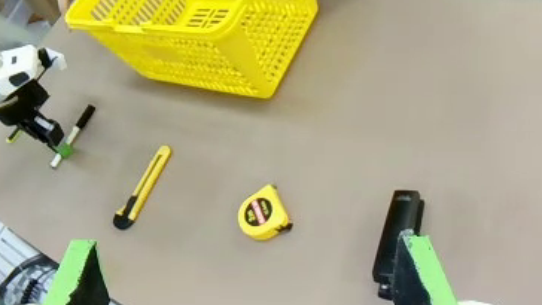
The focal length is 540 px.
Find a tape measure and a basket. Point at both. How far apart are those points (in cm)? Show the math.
Tape measure: pixel (264, 219), depth: about 64.9 cm
Basket: pixel (201, 0), depth: about 100.4 cm
Difference across the image: about 33.8 cm
Depth difference = 100.4 - 64.9 = 35.5 cm
Distance = sqrt(difference across the image^2 + depth difference^2) = sqrt(33.8^2 + 35.5^2) = 49.0 cm
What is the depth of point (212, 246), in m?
0.68
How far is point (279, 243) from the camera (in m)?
0.64
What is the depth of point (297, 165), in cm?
70.3
